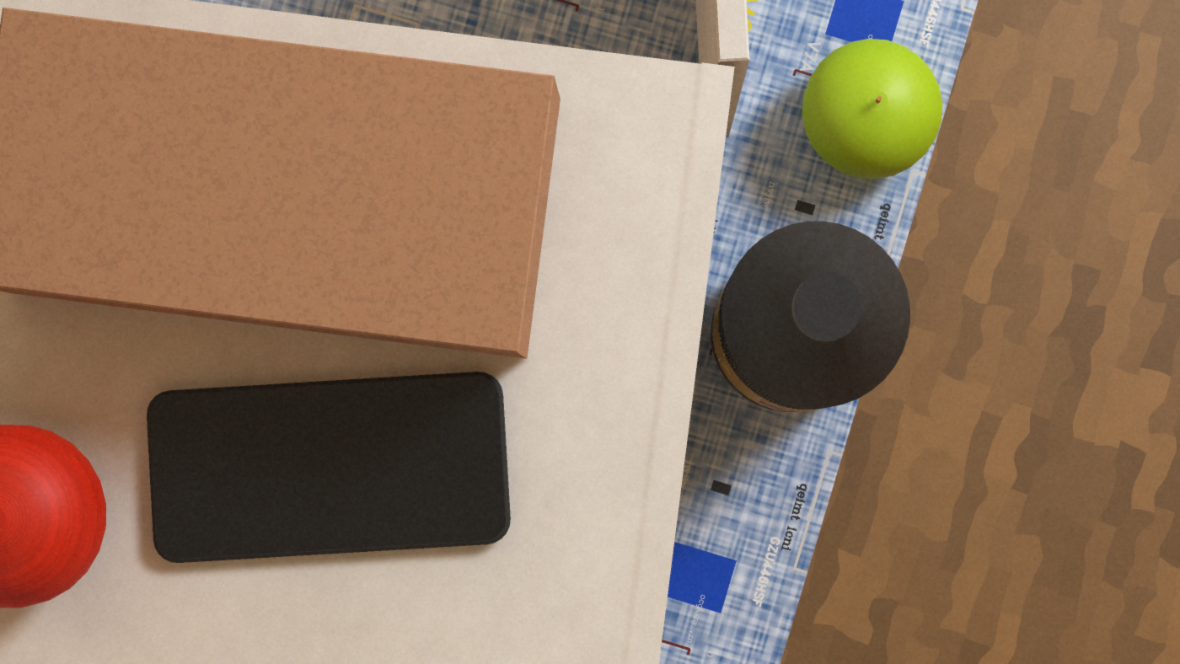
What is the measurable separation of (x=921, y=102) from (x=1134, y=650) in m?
0.937

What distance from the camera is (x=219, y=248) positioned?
1.077 metres

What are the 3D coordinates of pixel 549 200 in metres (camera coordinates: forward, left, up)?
(1.153, 0.018, 0.058)

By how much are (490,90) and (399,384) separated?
0.146 meters

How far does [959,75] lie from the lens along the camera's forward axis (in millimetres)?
2220

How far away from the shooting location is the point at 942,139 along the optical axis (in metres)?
2.218

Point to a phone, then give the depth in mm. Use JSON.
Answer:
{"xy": [328, 467], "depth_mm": 1142}

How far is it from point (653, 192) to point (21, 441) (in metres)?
0.293

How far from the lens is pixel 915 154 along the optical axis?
1.407m

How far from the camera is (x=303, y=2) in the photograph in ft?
4.817

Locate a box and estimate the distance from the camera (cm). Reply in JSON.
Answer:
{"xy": [272, 182], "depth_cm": 107.7}

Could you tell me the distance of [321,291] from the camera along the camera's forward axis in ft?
3.527

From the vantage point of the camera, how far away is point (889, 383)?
2211 millimetres

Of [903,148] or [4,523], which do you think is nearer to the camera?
[4,523]

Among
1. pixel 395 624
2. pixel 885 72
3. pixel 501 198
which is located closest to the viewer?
pixel 501 198

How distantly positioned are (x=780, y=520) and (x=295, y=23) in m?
0.448

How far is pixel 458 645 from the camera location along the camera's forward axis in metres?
1.146

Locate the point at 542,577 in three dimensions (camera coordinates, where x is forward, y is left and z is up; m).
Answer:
(1.146, 0.021, -0.108)

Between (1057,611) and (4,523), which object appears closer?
(4,523)
